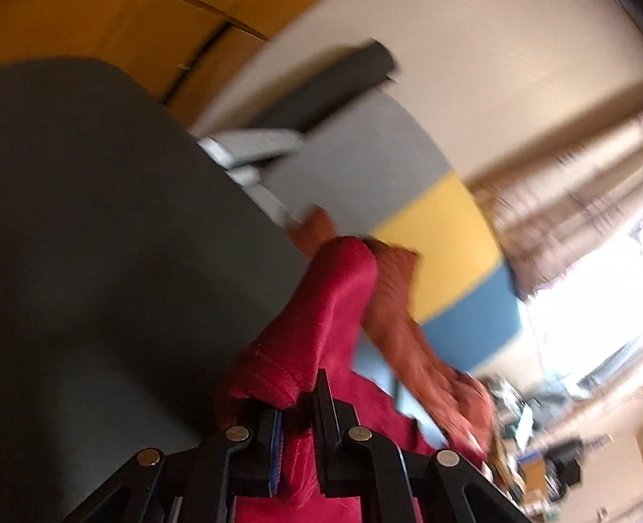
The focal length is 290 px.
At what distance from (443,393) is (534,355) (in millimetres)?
968

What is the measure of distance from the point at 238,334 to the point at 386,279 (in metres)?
0.501

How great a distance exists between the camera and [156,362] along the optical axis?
7.60 inches

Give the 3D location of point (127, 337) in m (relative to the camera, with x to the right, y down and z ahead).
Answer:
(-0.152, 0.056, 0.184)

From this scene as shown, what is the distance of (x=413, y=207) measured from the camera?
35.86 inches

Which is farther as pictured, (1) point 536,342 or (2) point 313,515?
(1) point 536,342

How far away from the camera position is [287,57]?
3.351 feet

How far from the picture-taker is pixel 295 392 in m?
0.102

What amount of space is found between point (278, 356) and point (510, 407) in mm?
1667

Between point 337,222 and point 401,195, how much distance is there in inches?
9.08

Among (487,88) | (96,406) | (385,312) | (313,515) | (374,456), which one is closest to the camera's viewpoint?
(374,456)

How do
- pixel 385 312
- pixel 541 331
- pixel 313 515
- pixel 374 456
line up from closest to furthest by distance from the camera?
pixel 374 456, pixel 313 515, pixel 385 312, pixel 541 331

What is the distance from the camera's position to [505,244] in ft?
3.191

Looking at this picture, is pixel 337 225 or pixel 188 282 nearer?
pixel 188 282

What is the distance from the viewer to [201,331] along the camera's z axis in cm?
24.5

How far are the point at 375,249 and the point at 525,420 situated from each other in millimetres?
1409

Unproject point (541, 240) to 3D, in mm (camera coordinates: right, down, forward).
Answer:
(835, -112, 859)

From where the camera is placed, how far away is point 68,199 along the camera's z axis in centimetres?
19.1

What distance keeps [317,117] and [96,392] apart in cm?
98.7

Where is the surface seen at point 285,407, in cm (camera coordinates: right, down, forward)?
(-1.3, 5.4, 9.7)

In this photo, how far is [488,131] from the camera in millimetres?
949

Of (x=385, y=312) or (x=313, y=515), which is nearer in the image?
(x=313, y=515)

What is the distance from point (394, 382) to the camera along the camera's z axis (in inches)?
19.10
